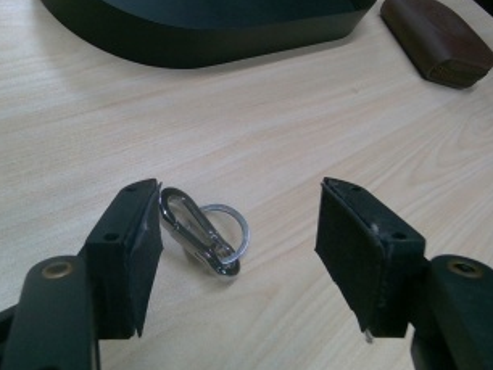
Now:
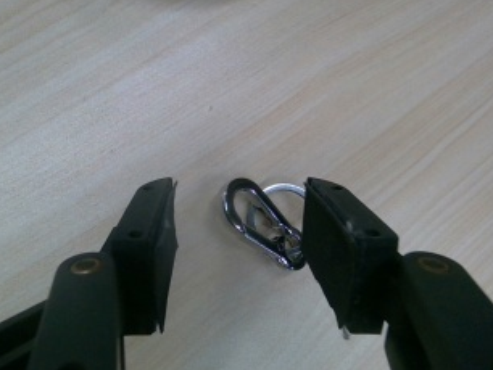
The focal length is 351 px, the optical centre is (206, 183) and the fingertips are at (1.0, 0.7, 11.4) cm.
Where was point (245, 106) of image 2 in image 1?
[185, 147]
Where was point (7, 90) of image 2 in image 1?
out of view
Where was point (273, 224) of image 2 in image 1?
[204, 234]
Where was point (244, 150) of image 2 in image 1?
[182, 178]
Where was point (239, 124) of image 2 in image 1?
[178, 159]
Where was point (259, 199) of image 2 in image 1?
[193, 210]
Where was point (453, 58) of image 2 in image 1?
[350, 141]
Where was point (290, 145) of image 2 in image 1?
[223, 180]
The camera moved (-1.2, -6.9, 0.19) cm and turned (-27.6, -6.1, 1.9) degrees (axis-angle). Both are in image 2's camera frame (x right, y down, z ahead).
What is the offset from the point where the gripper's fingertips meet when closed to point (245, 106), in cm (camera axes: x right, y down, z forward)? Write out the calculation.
Same point in image 1: (185, 147)
Lens distortion: small
Corrected for the turn = (185, 147) rotated by (27.6, 6.1, -1.9) degrees = (218, -49)
Disparity in y = -49 - 106 = -155 px
Pixels from centre = -49 - 183 = -232 px
Depth = (focal length · move down - pixels from centre · move ahead) / disparity = (351 · (-6.9) - (-232) · 0.19) / (-155) = (-2421.9 - (-44.08)) / (-155) = -2377.82 / (-155) = 15.3 cm
Right of the camera = (x - centre x) · depth / focal length = (245 - 206) · 15.3 / 351 = 1.7 cm
Down from the camera = (y - centre y) · depth / focal length = (106 - 183) · 15.3 / 351 = -3.4 cm
From the fingertips = (right, down, depth) - fingertips = (1.7, -3.4, 15.3) - (1.0, 0.7, 11.4) = (0.7, -4.1, 3.9) cm
Between the fingers? no
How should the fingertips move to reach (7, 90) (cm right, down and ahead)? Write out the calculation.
Same point in image 1: out of view, so can't triangulate
Estimated depth ≈ 13.3 cm
Right of the camera = (x - centre x) · depth / focal length = (7 - 206) · 13.3 / 351 = -7.5 cm
Down from the camera = (y - centre y) · depth / focal length = (90 - 183) · 13.3 / 351 = -3.5 cm
From the fingertips = (right, down, depth) - fingertips = (-7.5, -3.5, 13.3) - (1.0, 0.7, 11.4) = (-8.5, -4.2, 1.9) cm
Between the fingers? no
